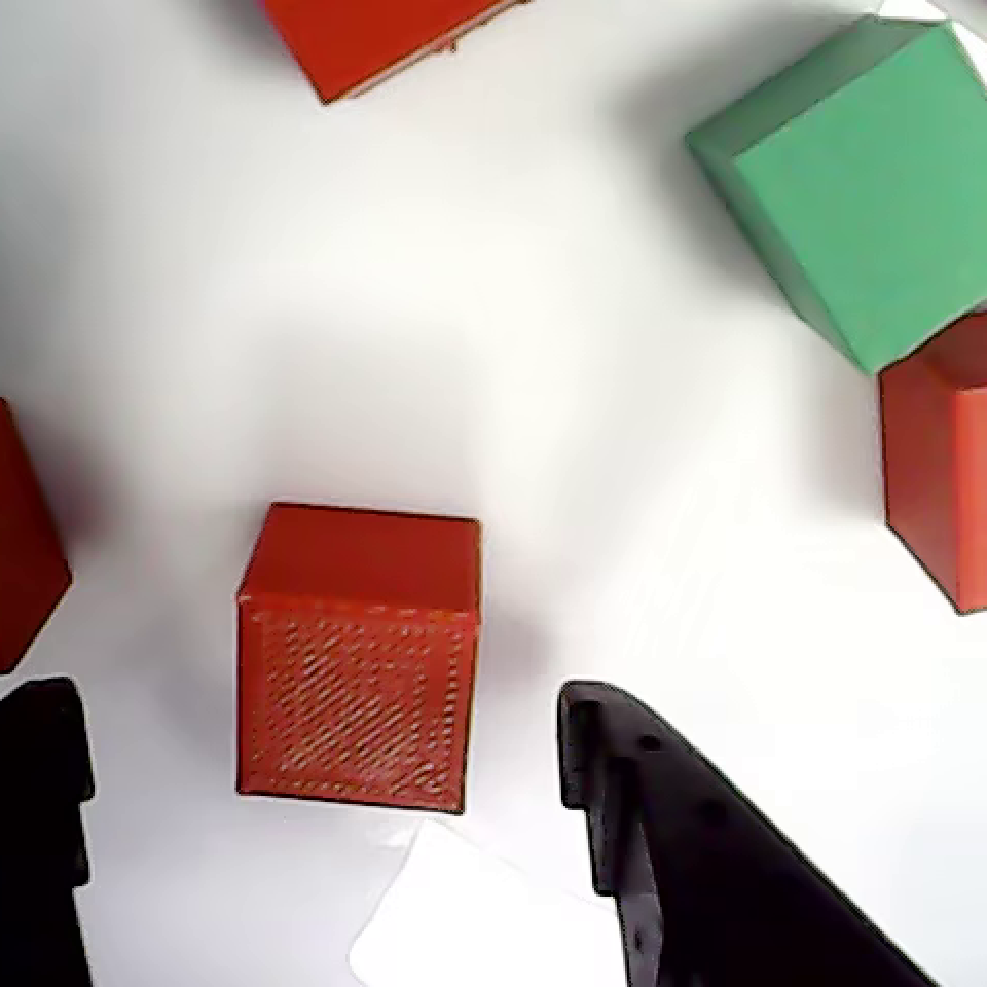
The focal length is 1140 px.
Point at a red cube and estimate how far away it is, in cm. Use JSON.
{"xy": [360, 601], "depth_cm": 9.7}
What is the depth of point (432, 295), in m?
0.11
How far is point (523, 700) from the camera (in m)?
0.12
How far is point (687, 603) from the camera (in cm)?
11.6
